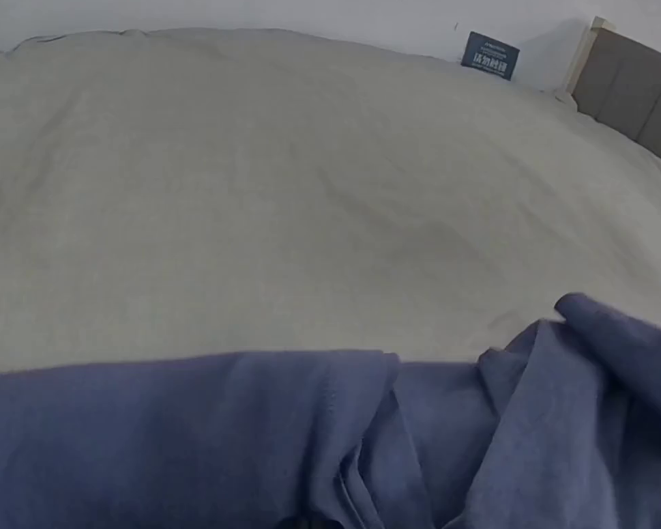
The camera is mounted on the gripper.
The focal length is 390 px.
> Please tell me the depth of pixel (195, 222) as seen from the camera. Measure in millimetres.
205
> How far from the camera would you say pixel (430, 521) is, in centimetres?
10
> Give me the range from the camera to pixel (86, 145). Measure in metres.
0.25
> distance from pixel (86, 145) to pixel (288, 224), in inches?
7
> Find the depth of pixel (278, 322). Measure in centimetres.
16
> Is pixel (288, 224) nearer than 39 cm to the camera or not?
yep
